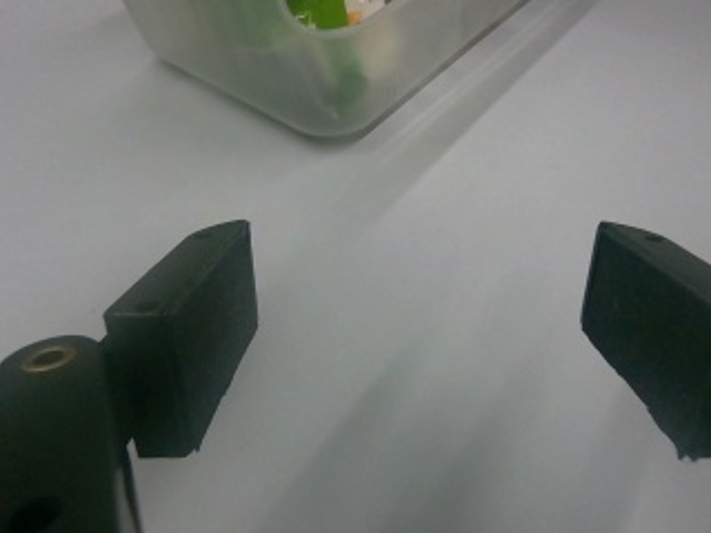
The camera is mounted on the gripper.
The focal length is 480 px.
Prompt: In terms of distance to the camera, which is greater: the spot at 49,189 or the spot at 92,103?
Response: spot at 92,103

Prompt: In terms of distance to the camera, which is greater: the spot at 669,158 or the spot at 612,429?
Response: spot at 669,158

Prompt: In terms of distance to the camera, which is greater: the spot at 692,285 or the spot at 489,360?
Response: spot at 489,360

